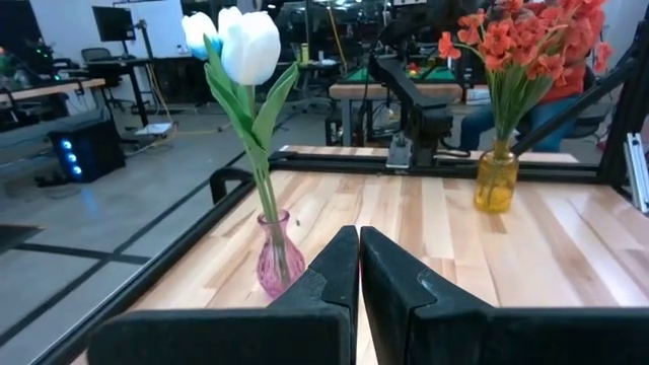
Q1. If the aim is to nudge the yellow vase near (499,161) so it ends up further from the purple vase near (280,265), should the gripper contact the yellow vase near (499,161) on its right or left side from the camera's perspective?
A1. left

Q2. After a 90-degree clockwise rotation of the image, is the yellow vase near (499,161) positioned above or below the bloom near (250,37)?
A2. below

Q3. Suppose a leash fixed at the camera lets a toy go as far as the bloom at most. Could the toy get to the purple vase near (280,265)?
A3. no

